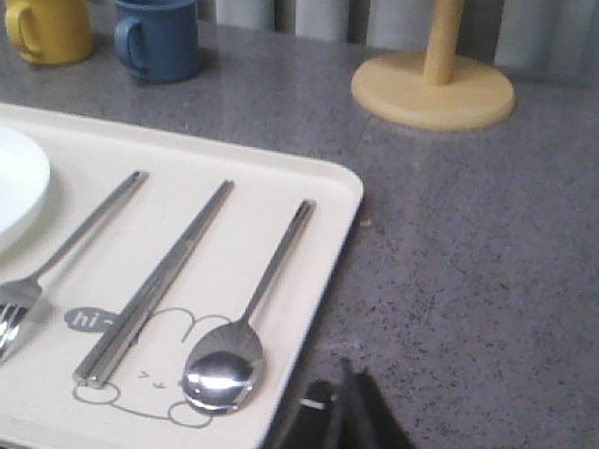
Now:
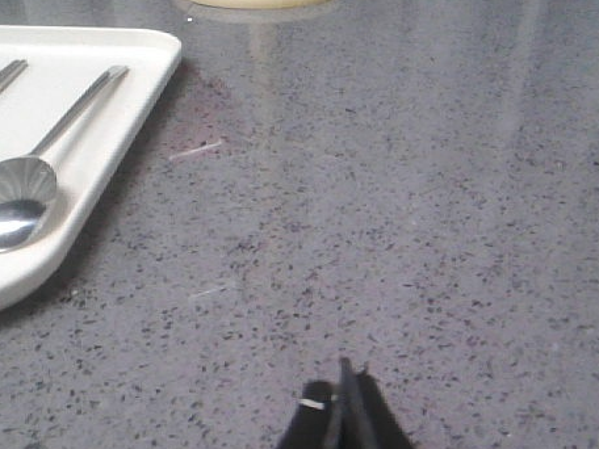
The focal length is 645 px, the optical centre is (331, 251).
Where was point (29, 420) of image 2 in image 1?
out of view
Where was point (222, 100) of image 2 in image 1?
[392, 254]
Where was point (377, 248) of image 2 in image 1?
out of view
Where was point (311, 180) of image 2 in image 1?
[463, 373]
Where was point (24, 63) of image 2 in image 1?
[232, 185]
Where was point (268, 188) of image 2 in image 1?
[425, 376]
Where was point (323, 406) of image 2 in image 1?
on the gripper
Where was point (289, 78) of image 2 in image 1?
[452, 232]
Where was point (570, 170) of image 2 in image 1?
out of view
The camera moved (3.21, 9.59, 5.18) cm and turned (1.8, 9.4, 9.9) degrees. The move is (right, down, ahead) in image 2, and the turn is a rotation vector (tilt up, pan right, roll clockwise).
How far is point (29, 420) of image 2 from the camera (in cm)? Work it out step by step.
Match in image 1: out of view, so can't triangulate
Depth by eye ~ 17.4 cm
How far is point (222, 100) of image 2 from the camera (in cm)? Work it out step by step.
Match in image 1: (392, 254)
Lens distortion: small
Corrected for the turn = (392, 254) rotated by (-1.8, -9.4, -9.9) degrees = (288, 273)
Disparity in y = 273 - 100 = 173 px
Pixels from centre = 273 - 251 = 22 px
Depth = (focal length * move down - pixels from centre * move ahead) / disparity = (645 * 9.59 - 22 * 5.18) / 173 = (6185.55 - 113.96) / 173 = 6071.59 / 173 = 35.1 cm
